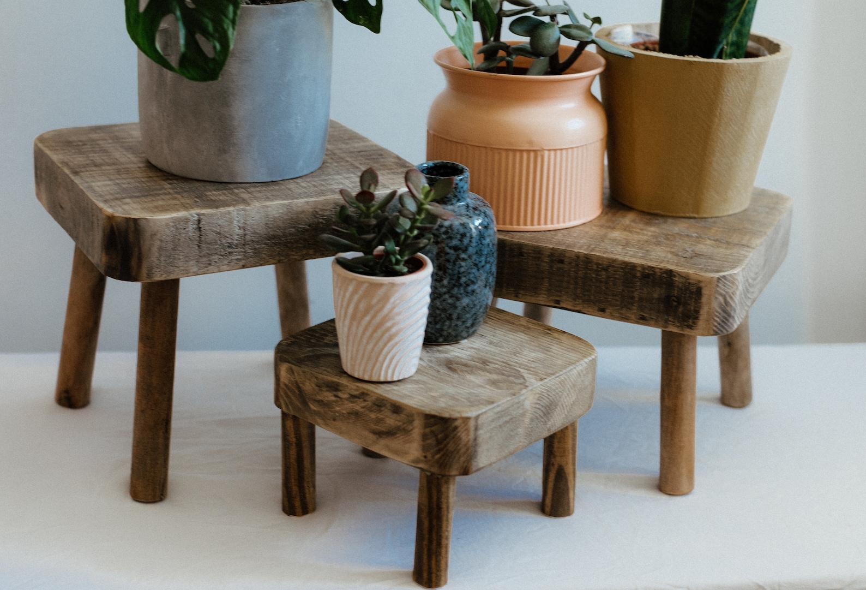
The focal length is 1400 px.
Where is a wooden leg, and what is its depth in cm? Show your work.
Position in the image: (153, 390)
Edges: (146, 501), (160, 281)
Apparent size = sqrt((160 - 146)^2 + (501 - 281)^2) = 220 px
Actual size: about 16.2 cm
Depth = focal length * actual size / apparent size = 1400 * 16.2 / 220 = 103.1 cm
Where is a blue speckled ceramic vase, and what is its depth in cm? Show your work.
Position in the image: (459, 259)
Edges: (459, 164), (459, 340)
Apparent size = 340 - 164 = 176 px
Actual size: about 12.3 cm
Depth = focal length * actual size / apparent size = 1400 * 12.3 / 176 = 97.8 cm
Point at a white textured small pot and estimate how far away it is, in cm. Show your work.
Position in the image: (381, 321)
Edges: (374, 380), (385, 276)
Apparent size = sqrt((385 - 374)^2 + (380 - 276)^2) = 105 px
Actual size: about 6.9 cm
Depth = focal length * actual size / apparent size = 1400 * 6.9 / 105 = 92.0 cm
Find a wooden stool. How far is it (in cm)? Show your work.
Position in the image: (174, 249)
Edges: (57, 376), (338, 124)
Apparent size = sqrt((338 - 57)^2 + (376 - 124)^2) = 377 px
Actual size: about 27.4 cm
Depth = focal length * actual size / apparent size = 1400 * 27.4 / 377 = 101.8 cm
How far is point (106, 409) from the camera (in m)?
1.22
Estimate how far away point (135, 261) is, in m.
0.95
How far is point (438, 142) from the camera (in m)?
1.08
